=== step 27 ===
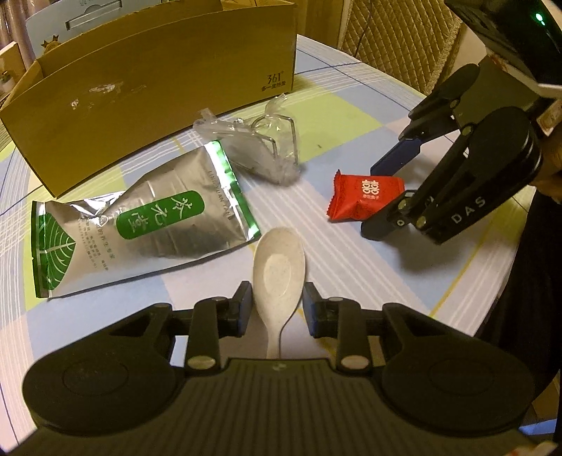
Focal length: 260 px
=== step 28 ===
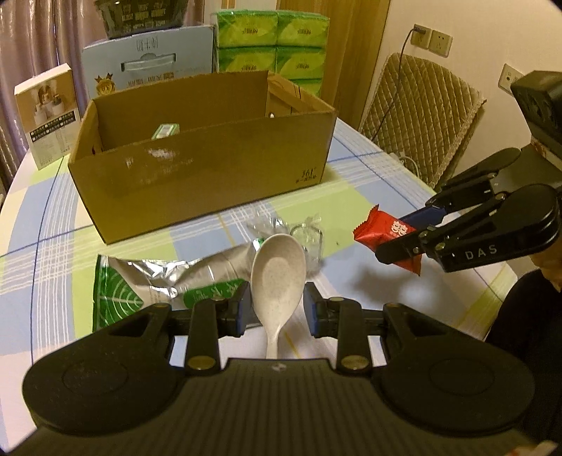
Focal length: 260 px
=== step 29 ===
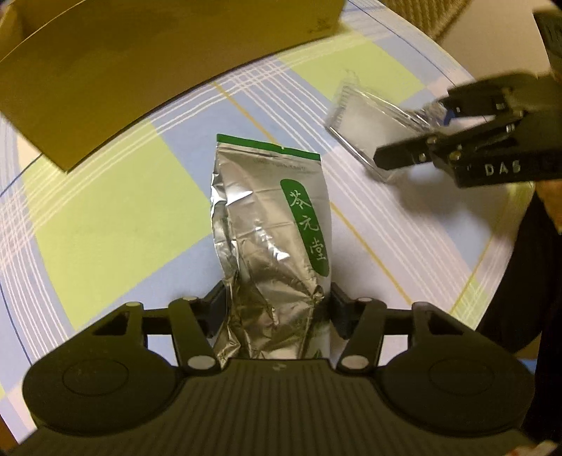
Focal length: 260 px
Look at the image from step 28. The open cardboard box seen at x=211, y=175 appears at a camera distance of 31.3 cm.
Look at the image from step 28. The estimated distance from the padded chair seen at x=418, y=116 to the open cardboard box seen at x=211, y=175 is 86.2 cm.
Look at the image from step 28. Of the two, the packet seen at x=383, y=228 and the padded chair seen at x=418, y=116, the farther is the padded chair.
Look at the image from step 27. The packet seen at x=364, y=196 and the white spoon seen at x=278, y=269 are 9.2 cm apart.
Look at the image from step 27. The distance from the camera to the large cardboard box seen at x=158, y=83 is 21.6 cm.
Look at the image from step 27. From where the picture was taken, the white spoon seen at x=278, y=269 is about 17.0 cm away.
